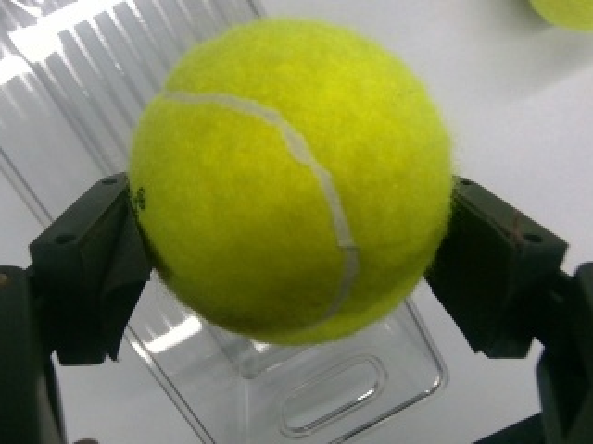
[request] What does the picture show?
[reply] A gripper holds a yellow-green tennis ball above a clear plastic tray on a white surface.
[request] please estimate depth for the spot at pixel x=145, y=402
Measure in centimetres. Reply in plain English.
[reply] Close to 23.0 cm.
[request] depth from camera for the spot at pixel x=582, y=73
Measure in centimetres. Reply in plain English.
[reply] Close to 22.5 cm.
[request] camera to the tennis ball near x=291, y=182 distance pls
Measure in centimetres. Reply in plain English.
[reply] 5.6 cm.
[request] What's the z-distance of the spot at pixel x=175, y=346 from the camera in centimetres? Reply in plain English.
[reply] The depth is 22.5 cm.
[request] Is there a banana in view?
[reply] No, there is no banana in view.
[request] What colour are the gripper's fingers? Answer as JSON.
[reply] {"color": "black"}
